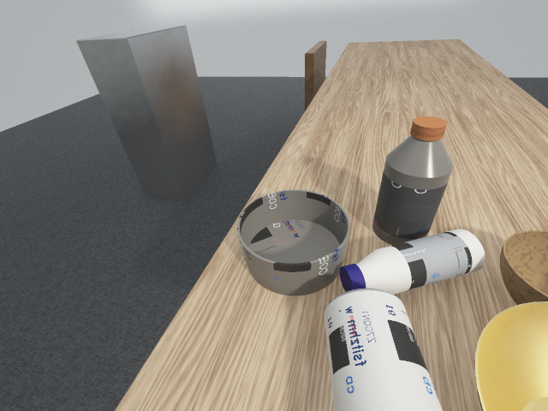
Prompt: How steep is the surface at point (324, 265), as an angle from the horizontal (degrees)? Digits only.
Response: 89

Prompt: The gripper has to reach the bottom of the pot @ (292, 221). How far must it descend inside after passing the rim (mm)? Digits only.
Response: 46

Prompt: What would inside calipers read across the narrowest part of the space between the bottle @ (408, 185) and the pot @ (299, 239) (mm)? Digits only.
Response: 48

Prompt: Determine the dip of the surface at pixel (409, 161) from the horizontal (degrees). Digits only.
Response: 55

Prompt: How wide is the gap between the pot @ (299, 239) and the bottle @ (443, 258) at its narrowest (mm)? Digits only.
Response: 3

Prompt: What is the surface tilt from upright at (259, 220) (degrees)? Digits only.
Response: 4

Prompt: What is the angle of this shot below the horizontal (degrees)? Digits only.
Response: 38

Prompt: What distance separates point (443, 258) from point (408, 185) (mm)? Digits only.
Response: 78

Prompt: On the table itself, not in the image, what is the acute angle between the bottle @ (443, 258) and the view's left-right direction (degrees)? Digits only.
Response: 14

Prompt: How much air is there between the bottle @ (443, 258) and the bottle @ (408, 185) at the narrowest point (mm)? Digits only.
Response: 13

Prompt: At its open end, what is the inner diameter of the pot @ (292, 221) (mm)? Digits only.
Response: 118

